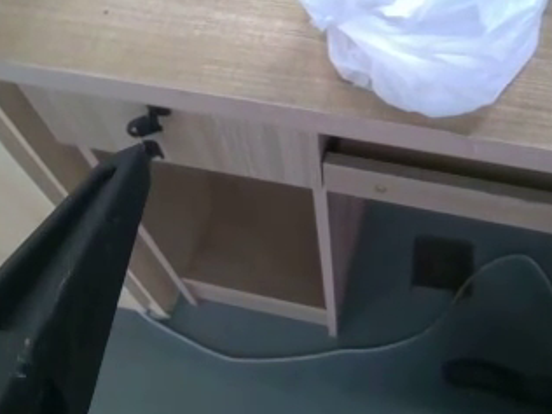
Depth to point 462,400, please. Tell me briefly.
About 37.6 in.
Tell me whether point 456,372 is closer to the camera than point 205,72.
no
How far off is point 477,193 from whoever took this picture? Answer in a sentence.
Its depth is about 19.2 in.
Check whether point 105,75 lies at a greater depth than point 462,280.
no
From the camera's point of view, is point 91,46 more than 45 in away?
no
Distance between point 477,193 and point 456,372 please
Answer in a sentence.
They're about 22.5 in apart.
